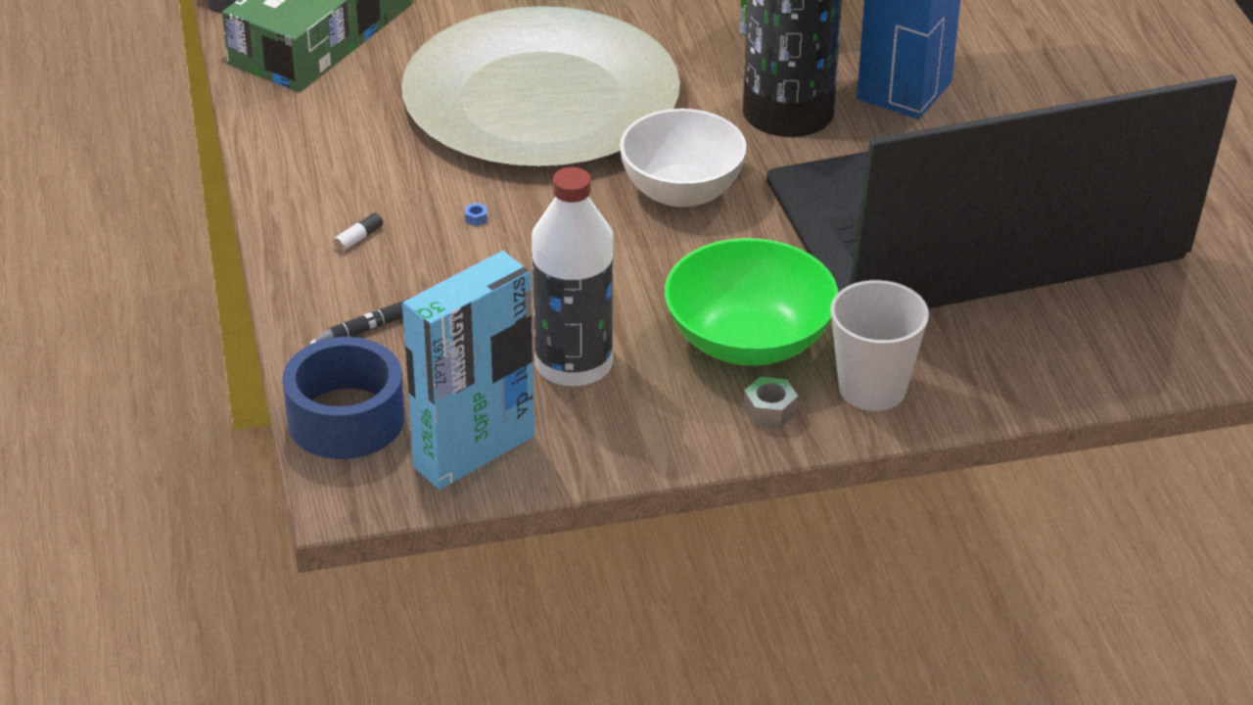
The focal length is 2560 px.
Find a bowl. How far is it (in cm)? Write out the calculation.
Position in the image: (750, 300)
Edges: (667, 302), (831, 302)
Apparent size = 831 - 667 = 164 px
Real size: about 14.1 cm
Distance from the camera = focal length * real size / apparent size = 2560 * 14.1 / 164 = 220.1 cm
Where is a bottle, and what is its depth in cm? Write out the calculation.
Position in the image: (573, 285)
Edges: (533, 276), (612, 276)
Apparent size = 612 - 533 = 79 px
Real size: about 6.5 cm
Distance from the camera = focal length * real size / apparent size = 2560 * 6.5 / 79 = 210.6 cm
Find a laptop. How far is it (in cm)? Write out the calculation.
Position in the image: (1015, 195)
Edges: (801, 241), (1212, 167)
Apparent size = sqrt((1212 - 801)^2 + (241 - 167)^2) = 418 px
Real size: about 36.3 cm
Distance from the camera = focal length * real size / apparent size = 2560 * 36.3 / 418 = 222.3 cm
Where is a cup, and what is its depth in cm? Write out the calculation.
Position in the image: (876, 342)
Edges: (852, 405), (888, 282)
Apparent size = sqrt((888 - 852)^2 + (405 - 282)^2) = 128 px
Real size: about 10.6 cm
Distance from the camera = focal length * real size / apparent size = 2560 * 10.6 / 128 = 212.0 cm
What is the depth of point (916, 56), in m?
2.397
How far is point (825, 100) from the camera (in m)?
2.406
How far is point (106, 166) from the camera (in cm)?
369.6
